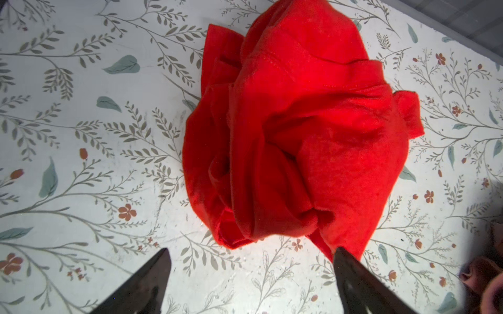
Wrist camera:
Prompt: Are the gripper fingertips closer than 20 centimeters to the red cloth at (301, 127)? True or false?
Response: True.

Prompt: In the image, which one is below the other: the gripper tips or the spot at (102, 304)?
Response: The spot at (102, 304).

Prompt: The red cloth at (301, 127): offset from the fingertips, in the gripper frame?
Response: 3.9 centimeters to the right, 4.7 centimeters up, 6.7 centimeters forward.

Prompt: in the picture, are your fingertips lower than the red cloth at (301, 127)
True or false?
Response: True.

